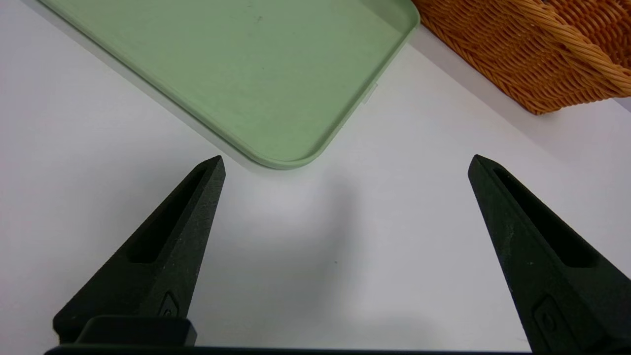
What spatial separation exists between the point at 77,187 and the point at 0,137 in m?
0.04

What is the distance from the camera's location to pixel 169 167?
0.18 meters

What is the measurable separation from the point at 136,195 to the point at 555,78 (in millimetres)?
366

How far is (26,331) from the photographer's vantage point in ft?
0.44

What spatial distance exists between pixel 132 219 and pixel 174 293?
111mm

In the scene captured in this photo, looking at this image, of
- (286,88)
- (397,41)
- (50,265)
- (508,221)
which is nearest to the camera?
(508,221)

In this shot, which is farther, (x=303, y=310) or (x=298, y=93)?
(x=298, y=93)

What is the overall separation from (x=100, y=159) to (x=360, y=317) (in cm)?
17.2

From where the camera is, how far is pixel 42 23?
0.20m

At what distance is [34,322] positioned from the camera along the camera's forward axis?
13.7 cm

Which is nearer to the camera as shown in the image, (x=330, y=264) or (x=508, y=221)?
(x=508, y=221)

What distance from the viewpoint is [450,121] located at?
0.975ft

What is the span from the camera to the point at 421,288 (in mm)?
211

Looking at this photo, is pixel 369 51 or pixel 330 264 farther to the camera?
pixel 369 51

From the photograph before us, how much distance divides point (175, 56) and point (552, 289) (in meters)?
0.24

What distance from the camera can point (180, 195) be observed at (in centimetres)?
9.3

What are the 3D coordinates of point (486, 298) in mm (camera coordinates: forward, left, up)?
(226, -120, -84)

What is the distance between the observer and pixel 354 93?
26.4 cm

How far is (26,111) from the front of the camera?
0.17 metres

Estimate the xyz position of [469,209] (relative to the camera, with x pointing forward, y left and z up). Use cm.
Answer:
(25.7, -12.2, -2.4)

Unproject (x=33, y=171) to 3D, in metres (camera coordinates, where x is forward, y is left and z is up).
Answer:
(0.160, 0.144, 0.004)

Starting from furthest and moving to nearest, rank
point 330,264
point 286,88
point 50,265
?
point 286,88 > point 330,264 > point 50,265

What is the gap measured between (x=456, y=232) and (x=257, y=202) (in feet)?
0.50
